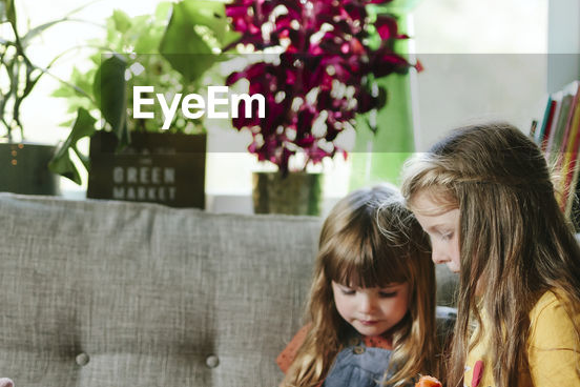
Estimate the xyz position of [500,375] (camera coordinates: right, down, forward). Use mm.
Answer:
(266, 229, 1265)

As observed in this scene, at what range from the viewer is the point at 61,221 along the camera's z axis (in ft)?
5.92

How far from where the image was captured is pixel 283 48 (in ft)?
6.85

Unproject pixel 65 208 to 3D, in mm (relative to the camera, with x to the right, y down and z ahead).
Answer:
(-413, 27, 1828)

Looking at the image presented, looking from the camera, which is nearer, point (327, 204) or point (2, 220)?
point (2, 220)

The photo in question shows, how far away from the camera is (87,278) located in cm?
176

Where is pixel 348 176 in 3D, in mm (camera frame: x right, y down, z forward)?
(138, -42, 2325)

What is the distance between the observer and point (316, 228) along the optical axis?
1.82m

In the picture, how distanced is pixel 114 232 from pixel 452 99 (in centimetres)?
96

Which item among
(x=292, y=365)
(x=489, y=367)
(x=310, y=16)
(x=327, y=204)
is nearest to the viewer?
(x=489, y=367)

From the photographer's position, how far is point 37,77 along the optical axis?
2126mm

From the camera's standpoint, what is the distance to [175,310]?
1751 mm

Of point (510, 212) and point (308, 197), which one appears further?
point (308, 197)

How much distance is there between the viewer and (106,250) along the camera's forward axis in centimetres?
178

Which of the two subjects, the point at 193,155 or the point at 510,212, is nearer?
the point at 510,212

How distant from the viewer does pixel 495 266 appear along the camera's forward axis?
131 cm

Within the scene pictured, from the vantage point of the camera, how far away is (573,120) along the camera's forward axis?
209 centimetres

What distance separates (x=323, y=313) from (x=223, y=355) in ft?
0.70

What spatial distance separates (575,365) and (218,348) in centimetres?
72

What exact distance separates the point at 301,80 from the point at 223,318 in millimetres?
510

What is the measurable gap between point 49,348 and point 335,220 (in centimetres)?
56

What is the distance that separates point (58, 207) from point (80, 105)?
0.48 meters

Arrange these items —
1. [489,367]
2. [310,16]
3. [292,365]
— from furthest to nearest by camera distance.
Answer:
[310,16]
[292,365]
[489,367]
